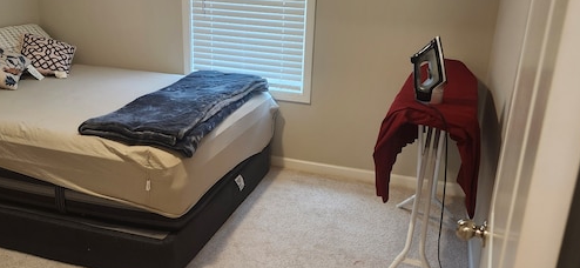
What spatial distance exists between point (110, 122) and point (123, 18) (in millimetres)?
1600

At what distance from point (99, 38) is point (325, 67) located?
170 centimetres

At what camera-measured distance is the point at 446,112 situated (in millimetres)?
2012

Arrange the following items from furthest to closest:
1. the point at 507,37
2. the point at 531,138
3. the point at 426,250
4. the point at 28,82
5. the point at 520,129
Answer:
the point at 28,82, the point at 426,250, the point at 507,37, the point at 520,129, the point at 531,138

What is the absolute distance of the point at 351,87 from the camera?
338cm

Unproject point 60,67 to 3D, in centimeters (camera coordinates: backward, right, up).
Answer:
(-350, -156, 45)

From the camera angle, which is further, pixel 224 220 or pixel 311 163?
pixel 311 163

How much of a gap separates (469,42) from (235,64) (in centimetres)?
151

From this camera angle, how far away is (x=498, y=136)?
199 cm

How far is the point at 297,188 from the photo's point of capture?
3378 mm

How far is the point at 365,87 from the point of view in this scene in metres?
3.36

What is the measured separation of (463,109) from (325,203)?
1.33 metres

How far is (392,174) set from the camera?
11.5ft

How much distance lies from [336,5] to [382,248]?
1492 millimetres

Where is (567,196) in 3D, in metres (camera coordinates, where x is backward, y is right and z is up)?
(-0.61, 0.32, -0.07)

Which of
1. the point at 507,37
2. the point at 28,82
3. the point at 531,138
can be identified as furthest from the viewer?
the point at 28,82

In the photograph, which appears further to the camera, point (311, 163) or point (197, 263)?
point (311, 163)

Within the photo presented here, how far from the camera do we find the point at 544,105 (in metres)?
0.63

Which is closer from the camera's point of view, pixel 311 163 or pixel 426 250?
pixel 426 250

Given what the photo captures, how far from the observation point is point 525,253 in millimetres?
654

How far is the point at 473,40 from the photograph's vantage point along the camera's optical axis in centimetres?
308

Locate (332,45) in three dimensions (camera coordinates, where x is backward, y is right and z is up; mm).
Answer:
(-3327, 271, 562)

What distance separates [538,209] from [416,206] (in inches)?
63.6
